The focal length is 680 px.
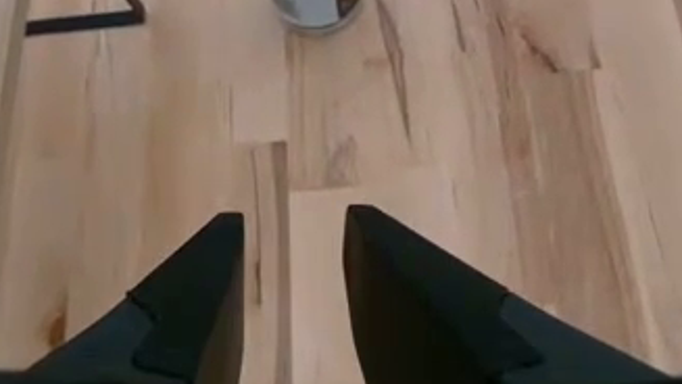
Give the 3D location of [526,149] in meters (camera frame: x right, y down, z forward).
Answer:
(0.100, -0.024, 0.389)

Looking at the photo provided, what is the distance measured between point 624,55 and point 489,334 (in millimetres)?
369

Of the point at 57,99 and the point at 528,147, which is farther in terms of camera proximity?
the point at 57,99

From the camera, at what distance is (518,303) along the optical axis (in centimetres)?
8.0

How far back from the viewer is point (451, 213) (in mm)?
382

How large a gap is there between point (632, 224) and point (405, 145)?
0.397ft

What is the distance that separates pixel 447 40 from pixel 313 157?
4.19 inches

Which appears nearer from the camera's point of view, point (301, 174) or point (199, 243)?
point (199, 243)

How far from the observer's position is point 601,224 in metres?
0.375

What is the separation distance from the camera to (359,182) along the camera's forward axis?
15.37 inches

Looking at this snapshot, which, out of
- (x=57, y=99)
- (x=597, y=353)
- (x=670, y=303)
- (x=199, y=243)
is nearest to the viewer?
(x=597, y=353)

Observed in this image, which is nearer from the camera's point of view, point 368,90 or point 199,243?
point 199,243

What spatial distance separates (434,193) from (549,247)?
0.063m

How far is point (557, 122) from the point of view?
392mm

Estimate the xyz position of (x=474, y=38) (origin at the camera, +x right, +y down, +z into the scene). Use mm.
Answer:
(77, -91, 409)

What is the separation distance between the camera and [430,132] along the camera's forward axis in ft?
1.298

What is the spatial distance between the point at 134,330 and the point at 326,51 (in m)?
0.363

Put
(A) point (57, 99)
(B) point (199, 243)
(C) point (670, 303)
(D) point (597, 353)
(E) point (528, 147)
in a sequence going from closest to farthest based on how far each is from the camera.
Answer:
(D) point (597, 353) < (B) point (199, 243) < (C) point (670, 303) < (E) point (528, 147) < (A) point (57, 99)

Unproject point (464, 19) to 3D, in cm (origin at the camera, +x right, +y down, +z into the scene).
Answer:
(7.3, -10.4, 41.3)

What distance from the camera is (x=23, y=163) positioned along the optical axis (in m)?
0.410

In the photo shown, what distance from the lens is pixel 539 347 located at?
6.9 cm

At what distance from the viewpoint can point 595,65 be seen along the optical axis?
39.9 cm

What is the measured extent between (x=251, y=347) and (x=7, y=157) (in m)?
0.170
